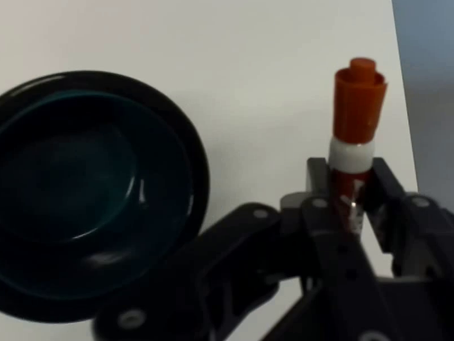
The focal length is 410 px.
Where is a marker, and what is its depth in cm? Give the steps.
Location: (359, 92)
Endpoints: (331, 141), (374, 148)
Size in the image = √((374 − 331)² + (148 − 141)²) = 44 px
True size ≈ 1.6 cm
Distance from the camera = focal length × true size ÷ size in the image = 410 × 1.6 ÷ 44 = 14.9 cm
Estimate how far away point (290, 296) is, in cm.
35.1
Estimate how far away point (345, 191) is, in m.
0.16
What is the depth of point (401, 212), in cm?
12.7
